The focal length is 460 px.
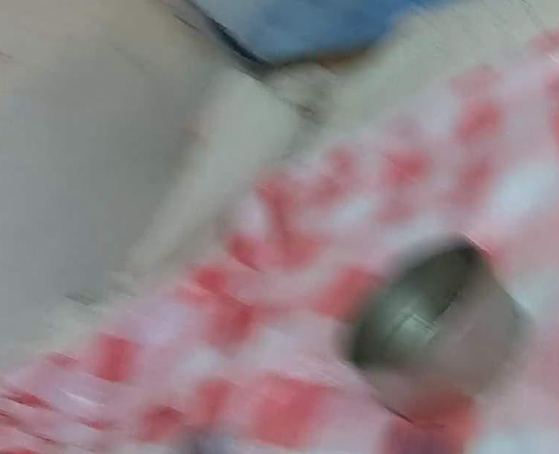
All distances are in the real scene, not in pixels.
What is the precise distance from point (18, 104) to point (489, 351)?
122.7 centimetres

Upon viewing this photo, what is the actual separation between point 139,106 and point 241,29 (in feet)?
1.374

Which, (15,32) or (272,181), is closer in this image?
(272,181)

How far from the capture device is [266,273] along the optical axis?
499 mm

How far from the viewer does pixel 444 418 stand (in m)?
0.210

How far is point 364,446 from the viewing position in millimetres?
228

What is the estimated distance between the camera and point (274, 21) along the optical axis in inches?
38.29

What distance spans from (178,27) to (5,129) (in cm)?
53.7

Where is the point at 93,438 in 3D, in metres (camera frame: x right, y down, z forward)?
(-0.228, 0.240, 0.466)

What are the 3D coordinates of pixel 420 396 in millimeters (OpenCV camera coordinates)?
(72, 84, 211)

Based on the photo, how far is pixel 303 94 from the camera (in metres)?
0.962

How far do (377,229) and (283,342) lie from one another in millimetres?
136

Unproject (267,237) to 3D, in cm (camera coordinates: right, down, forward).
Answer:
(-1.5, 1.3, 56.9)

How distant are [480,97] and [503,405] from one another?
14.76 inches

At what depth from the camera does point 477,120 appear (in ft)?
1.426

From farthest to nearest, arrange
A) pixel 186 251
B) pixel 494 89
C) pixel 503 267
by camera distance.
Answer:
pixel 186 251 > pixel 494 89 > pixel 503 267

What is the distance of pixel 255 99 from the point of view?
2.889 ft

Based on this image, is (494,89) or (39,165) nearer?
(494,89)

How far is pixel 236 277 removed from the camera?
58.1 centimetres

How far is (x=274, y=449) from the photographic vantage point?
0.858ft

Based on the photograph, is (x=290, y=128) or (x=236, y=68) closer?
(x=290, y=128)

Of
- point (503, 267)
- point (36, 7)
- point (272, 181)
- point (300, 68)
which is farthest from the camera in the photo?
point (36, 7)

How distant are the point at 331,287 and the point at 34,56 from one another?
3.924 ft
